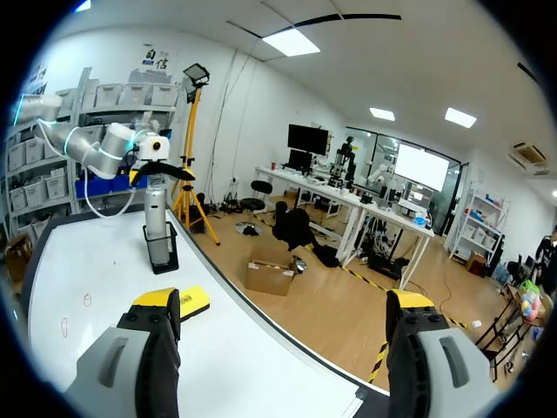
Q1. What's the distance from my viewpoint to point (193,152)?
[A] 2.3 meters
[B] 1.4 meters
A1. [A] 2.3 meters

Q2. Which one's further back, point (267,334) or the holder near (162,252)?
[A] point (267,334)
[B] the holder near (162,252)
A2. [B] the holder near (162,252)

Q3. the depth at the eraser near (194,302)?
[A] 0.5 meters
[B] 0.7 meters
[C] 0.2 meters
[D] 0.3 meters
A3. [D] 0.3 meters

